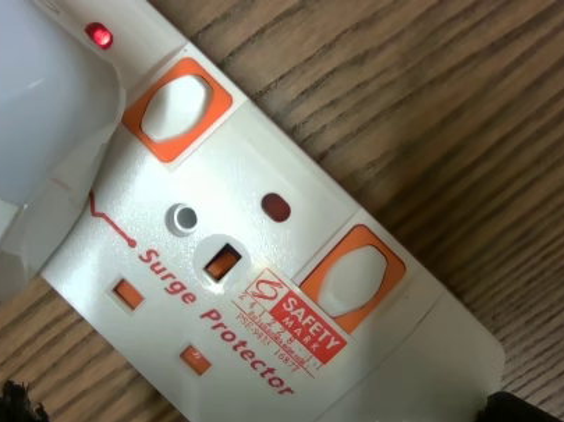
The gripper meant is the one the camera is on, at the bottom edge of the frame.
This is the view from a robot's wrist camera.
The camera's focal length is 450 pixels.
Taken left-right from the claw, the small red light is located 4 cm left.
The approach-axis offset between the TCP and the small red light is 4 cm.
